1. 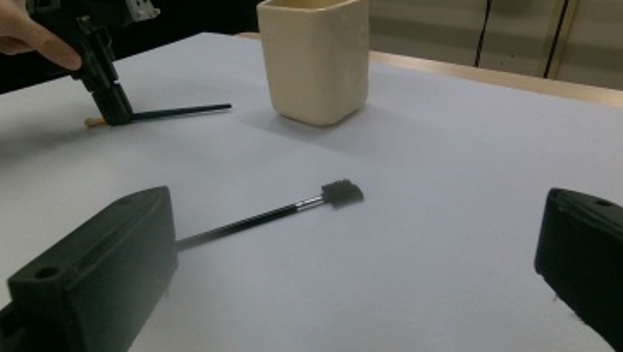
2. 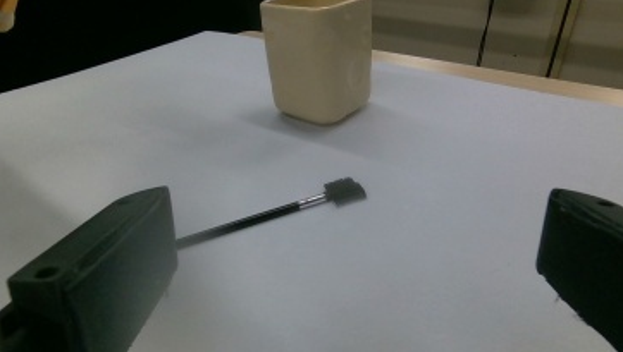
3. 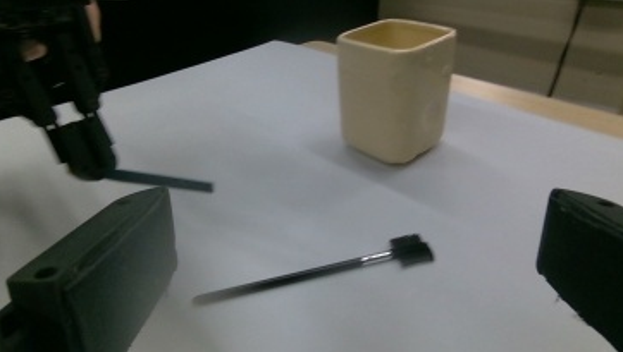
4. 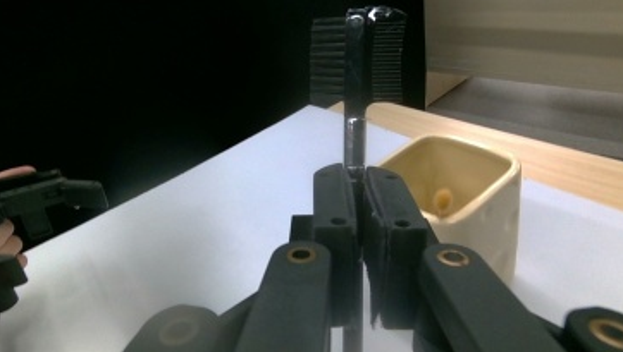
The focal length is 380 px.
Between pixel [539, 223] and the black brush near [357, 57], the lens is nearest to the black brush near [357, 57].
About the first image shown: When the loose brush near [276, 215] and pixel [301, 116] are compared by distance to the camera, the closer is the loose brush near [276, 215].
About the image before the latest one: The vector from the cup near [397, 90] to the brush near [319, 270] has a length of 154 mm.
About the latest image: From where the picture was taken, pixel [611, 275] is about 265 mm away.
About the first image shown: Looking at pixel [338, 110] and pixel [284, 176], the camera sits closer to pixel [284, 176].
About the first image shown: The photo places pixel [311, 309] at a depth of 201 mm.
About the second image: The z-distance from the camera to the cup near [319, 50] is 317 mm.
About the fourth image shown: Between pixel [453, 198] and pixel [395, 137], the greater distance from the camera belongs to pixel [395, 137].
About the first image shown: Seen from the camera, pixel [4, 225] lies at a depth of 282 mm.
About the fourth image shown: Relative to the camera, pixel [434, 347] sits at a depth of 66 mm.
